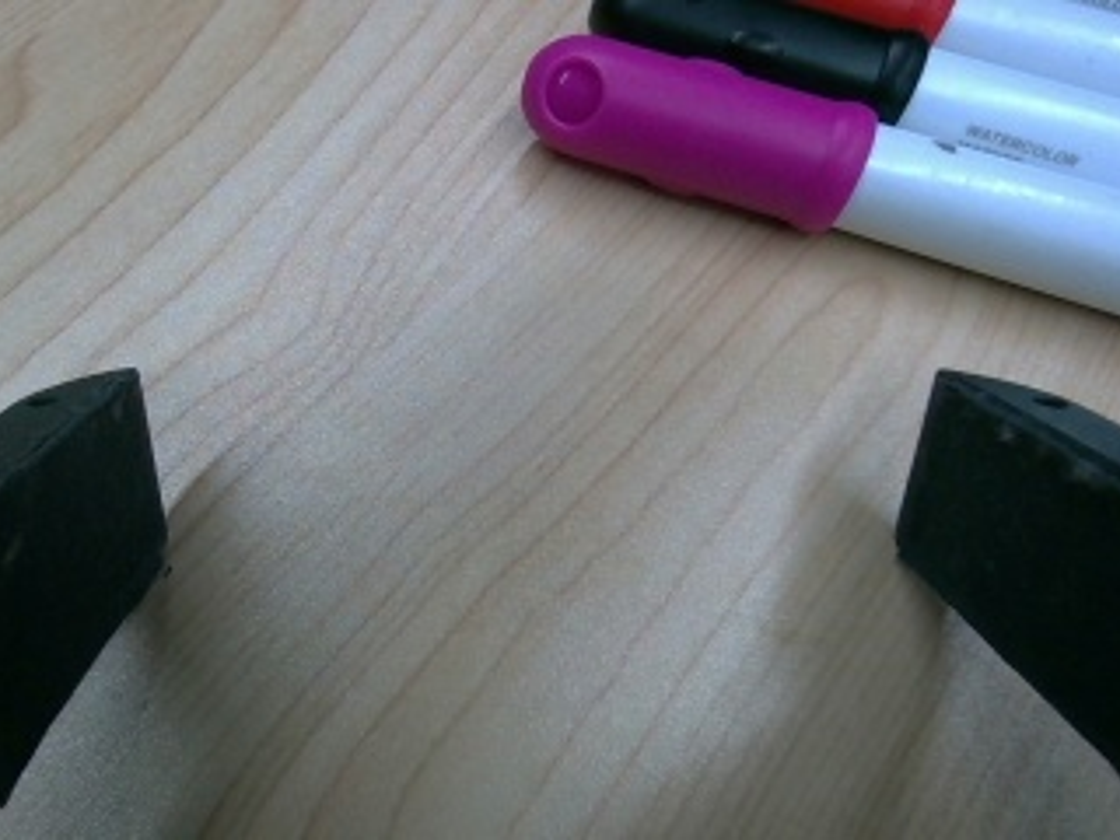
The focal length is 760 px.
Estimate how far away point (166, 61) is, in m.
0.12
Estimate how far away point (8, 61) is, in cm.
12.4
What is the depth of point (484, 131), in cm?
12.0
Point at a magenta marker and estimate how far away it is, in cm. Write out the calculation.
Location: (771, 148)
Edges: (864, 232), (893, 131)
Size in pixels = sqrt((893 - 864)^2 + (232 - 131)^2) = 105 px
True size: about 1.3 cm
Depth = focal length * true size / size in pixels = 760 * 1.3 / 105 = 9.4 cm
